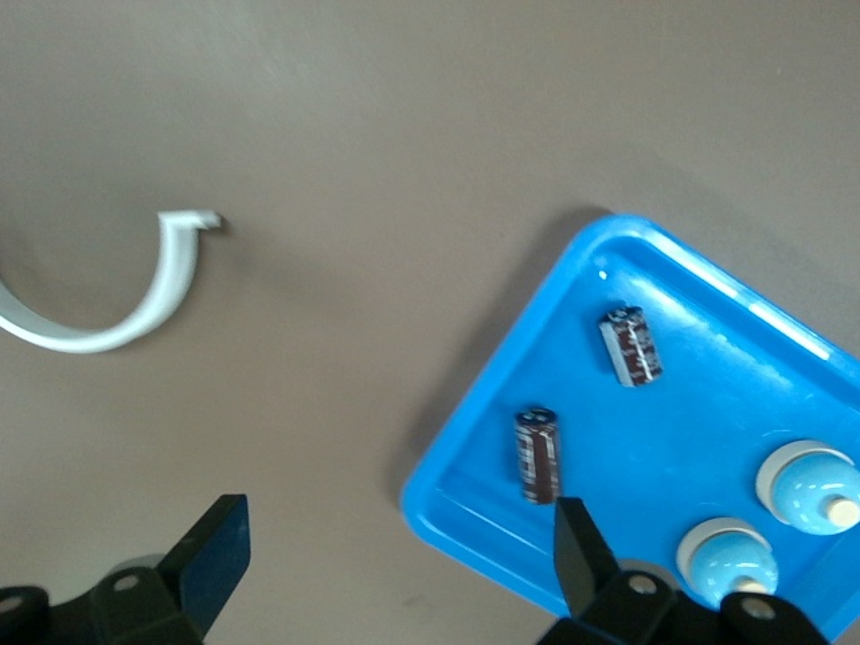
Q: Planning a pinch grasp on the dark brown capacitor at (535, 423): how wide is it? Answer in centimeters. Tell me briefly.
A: 2.7 centimeters
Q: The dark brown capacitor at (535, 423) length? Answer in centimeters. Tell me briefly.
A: 6.6 centimeters.
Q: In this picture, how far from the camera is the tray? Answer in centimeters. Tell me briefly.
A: Close to 38.0 centimeters.
